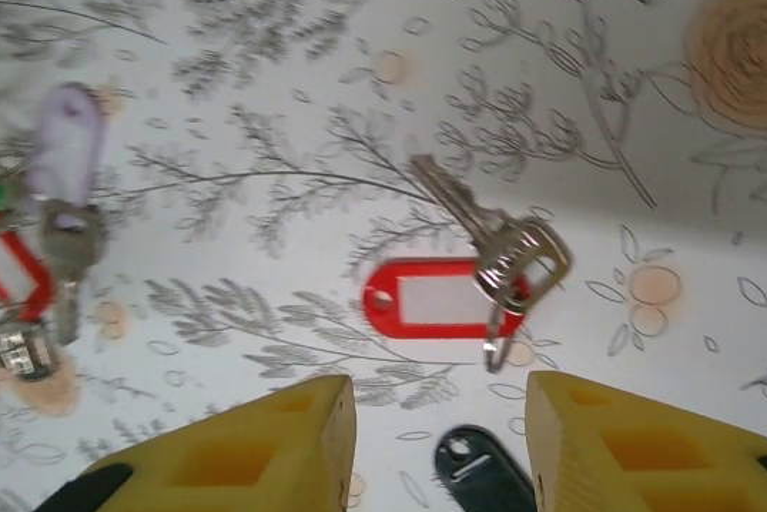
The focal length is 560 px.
**Annotating this image, I draw a line starting at the whitish-tagged key located at (62, 150) and ending at the gripper. Does it head right or left?**
Right.

**If a strip of tape covers one side edge of the picture far enough to hide the whitish-tagged key located at (62, 150) but not the red-tagged key located at (436, 303), which edge is it on: right or left?**
Left.

